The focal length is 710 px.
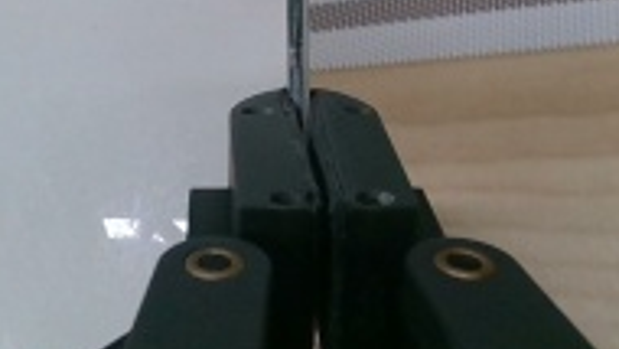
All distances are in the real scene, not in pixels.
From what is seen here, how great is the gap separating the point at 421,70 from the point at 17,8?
10.9 centimetres

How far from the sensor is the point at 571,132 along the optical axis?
17.7cm

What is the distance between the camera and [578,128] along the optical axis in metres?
0.18

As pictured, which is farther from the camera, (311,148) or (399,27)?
(399,27)

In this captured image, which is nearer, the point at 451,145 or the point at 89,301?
the point at 89,301

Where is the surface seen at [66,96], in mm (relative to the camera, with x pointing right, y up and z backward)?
(-51, 16, -145)

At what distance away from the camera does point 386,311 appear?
7.7 cm

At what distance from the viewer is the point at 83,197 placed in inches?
5.53

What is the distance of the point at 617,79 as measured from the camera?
17.9cm

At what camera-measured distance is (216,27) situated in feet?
0.42

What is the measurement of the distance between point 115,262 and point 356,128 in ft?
0.21

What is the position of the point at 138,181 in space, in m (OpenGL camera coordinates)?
(-0.033, -0.001, -0.134)

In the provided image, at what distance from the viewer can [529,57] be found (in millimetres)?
190

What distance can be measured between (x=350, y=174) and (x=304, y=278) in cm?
1.2

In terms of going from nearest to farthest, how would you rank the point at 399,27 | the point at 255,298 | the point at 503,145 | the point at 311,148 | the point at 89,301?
the point at 255,298 < the point at 311,148 < the point at 89,301 < the point at 503,145 < the point at 399,27

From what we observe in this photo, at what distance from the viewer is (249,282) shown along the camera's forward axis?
0.07 meters

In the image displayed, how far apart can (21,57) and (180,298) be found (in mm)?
110

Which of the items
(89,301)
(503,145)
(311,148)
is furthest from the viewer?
(503,145)

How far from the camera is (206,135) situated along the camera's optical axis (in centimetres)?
12.7

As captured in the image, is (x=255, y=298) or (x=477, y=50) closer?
(x=255, y=298)

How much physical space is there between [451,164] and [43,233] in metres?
0.10

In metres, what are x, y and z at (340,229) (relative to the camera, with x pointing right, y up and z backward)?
(0.003, -0.006, -0.075)
